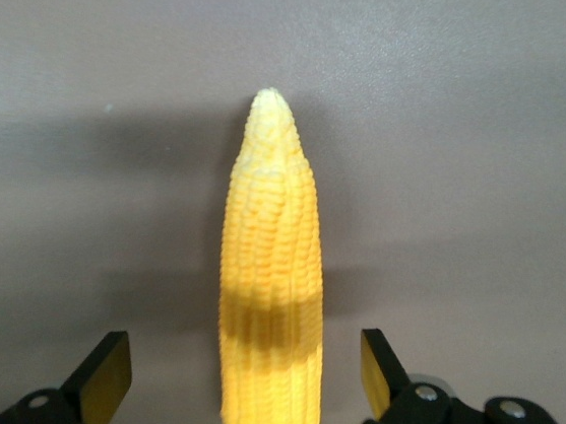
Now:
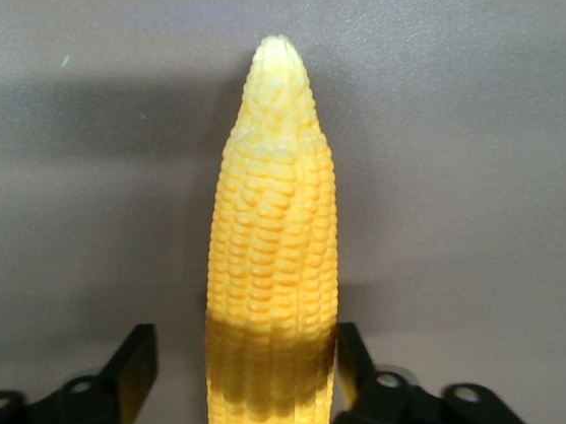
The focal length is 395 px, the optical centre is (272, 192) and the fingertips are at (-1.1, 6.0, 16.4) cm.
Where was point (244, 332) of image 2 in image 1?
[250, 310]
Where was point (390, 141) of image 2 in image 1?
[361, 162]
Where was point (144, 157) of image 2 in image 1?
[168, 179]
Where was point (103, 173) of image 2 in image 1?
[134, 193]
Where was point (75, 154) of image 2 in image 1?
[112, 179]
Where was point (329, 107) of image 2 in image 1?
[312, 137]
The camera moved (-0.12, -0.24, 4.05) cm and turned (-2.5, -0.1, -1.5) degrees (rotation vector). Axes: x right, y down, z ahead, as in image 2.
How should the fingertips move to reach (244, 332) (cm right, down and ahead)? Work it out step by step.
Same point in image 1: (250, 310)
Lens distortion: small
Without the rotation = (250, 310) rotated by (2.5, 0.1, 1.5) degrees = (248, 291)
Shift in y = 291 - 332 = -41 px
Pixels from centre = 291 - 192 = 99 px
Depth = (focal length * move down - pixels from centre * move ahead) / shift = (395 * (-0.24) - 99 * 4.05) / (-41) = (-94.8 - 400.95) / (-41) = -495.75 / (-41) = 12.1 cm
Right of the camera = (x - centre x) * depth / focal length = (244 - 272) * 12.1 / 395 = -0.9 cm
Down from the camera = (y - centre y) * depth / focal length = (332 - 192) * 12.1 / 395 = 4.3 cm
From the fingertips = (right, down, depth) - fingertips = (-0.9, 4.3, 12.1) - (-1.1, 6.0, 16.4) = (0.2, -1.7, -4.3) cm
Between the fingers? no
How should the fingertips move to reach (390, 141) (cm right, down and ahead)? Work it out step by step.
Same point in image 1: (361, 162)
Lens distortion: small
Without the rotation = (361, 162) rotated by (2.5, 0.1, 1.5) degrees = (363, 147)
Shift in x = 363 - 390 = -27 px
Pixels from centre = 363 - 272 = 91 px
Depth = (focal length * move right - pixels from centre * move ahead) / shift = (395 * (-0.12) - 91 * 4.05) / (-27) = (-47.4 - 368.55) / (-27) = -415.95 / (-27) = 15.4 cm
Right of the camera = (x - centre x) * depth / focal length = (390 - 272) * 15.4 / 395 = 4.6 cm
Down from the camera = (y - centre y) * depth / focal length = (141 - 192) * 15.4 / 395 = -2.0 cm
From the fingertips = (right, down, depth) - fingertips = (4.6, -2.0, 15.4) - (-1.1, 6.0, 16.4) = (5.7, -8.0, -1.0) cm
Between the fingers? no
